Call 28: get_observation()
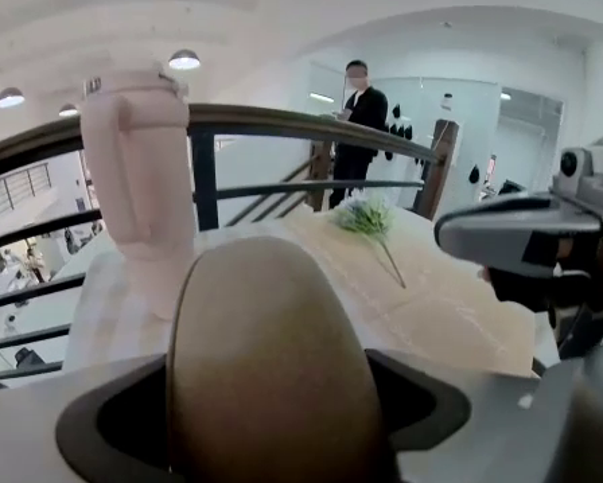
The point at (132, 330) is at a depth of 7 in.
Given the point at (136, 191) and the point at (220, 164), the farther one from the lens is the point at (220, 164).
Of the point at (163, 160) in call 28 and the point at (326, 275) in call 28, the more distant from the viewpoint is the point at (326, 275) in call 28.
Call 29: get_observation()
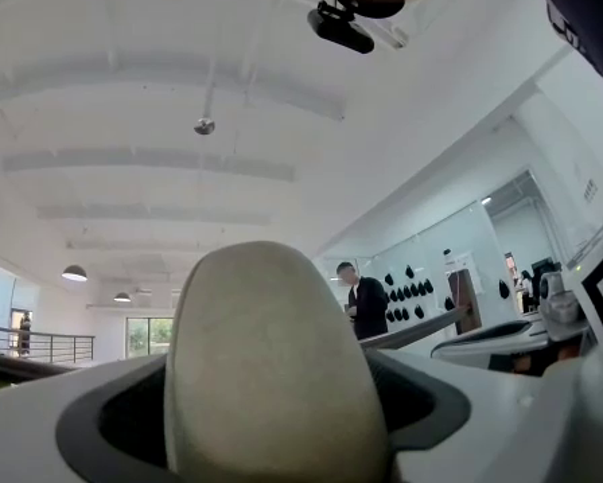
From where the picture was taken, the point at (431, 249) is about 136 in away.
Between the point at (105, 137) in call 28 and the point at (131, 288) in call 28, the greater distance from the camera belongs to the point at (131, 288) in call 28.
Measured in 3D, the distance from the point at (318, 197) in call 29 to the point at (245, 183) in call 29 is 56 in.
